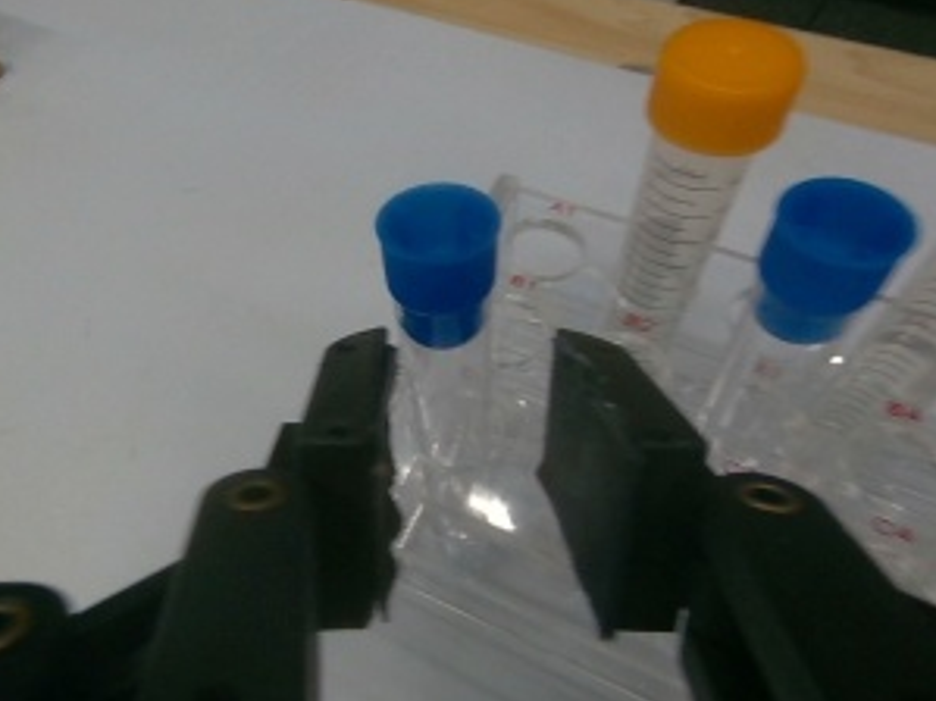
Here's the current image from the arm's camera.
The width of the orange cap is 0.8 inches.
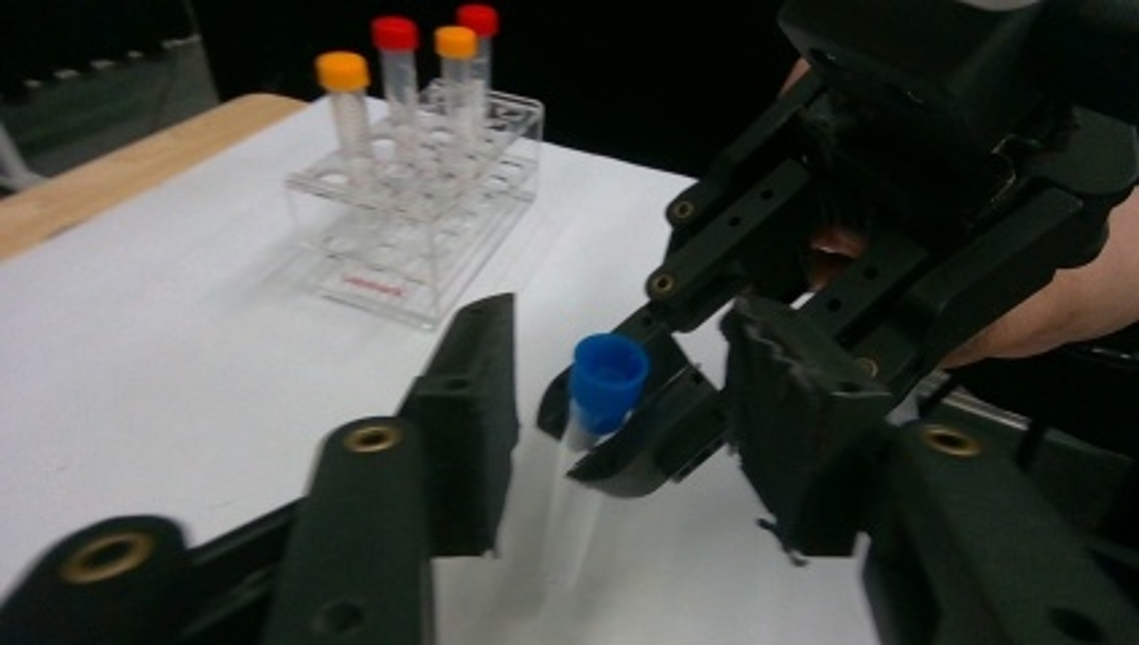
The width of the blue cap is 0.6 inches.
